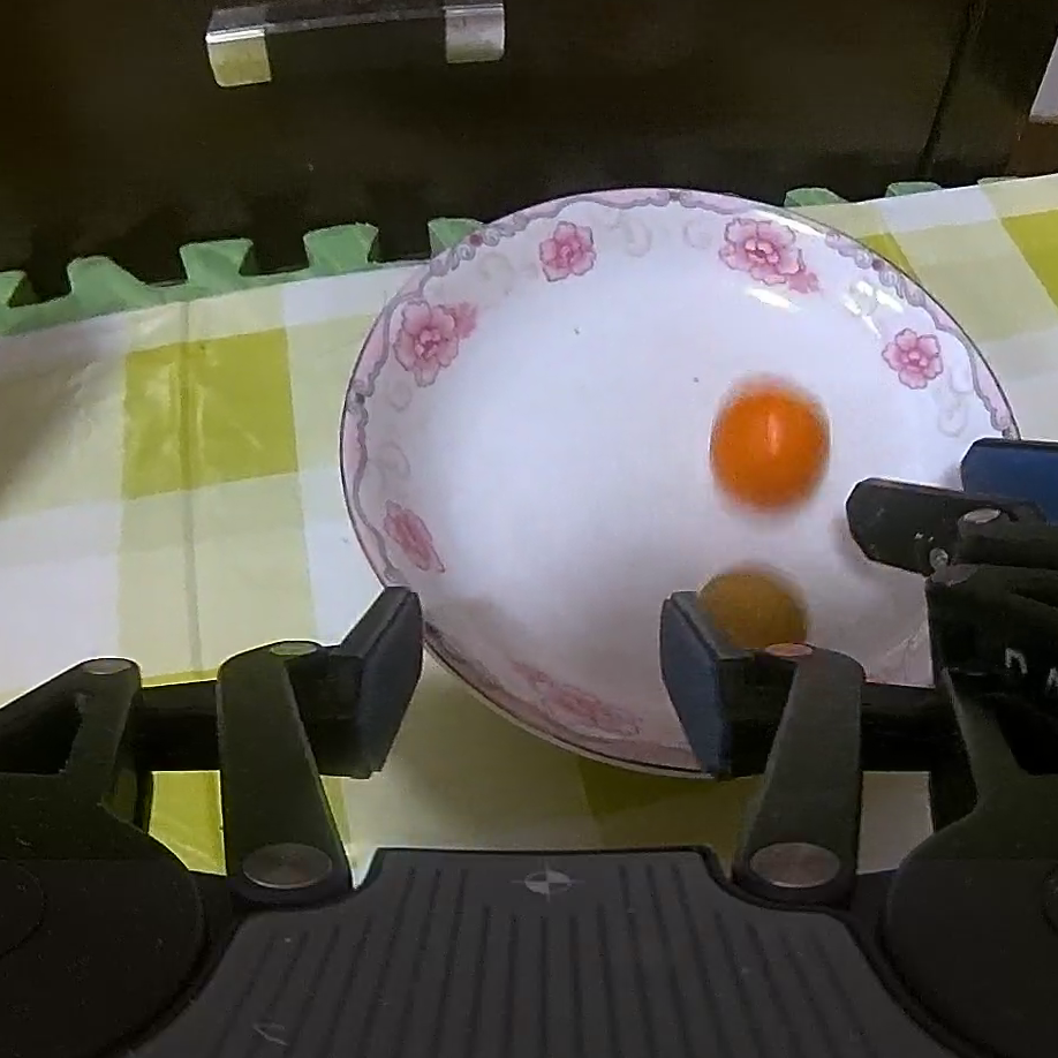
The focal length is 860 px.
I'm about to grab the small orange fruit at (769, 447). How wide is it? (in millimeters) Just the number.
34
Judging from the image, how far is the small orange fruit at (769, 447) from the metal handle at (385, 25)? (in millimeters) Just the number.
165
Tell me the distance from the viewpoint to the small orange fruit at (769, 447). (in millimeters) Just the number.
232
